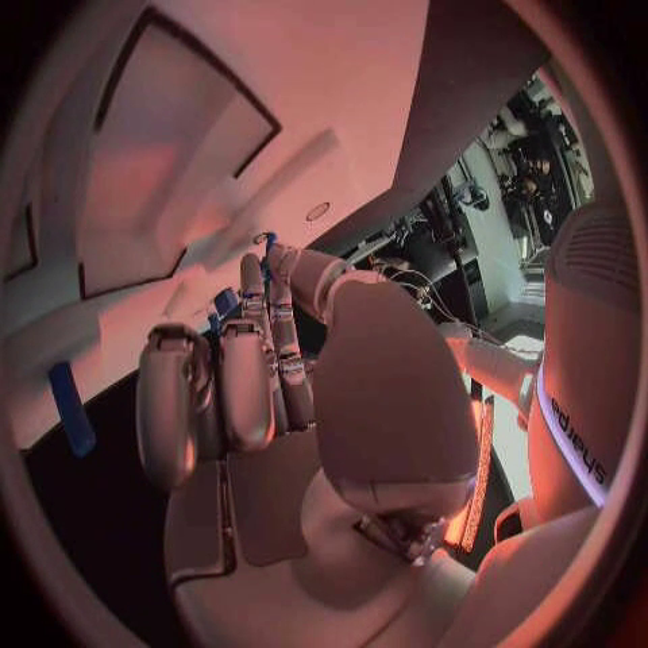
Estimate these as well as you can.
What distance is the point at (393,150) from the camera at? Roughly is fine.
117 mm
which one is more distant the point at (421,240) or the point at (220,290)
The point at (421,240)
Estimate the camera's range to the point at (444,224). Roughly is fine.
459 mm
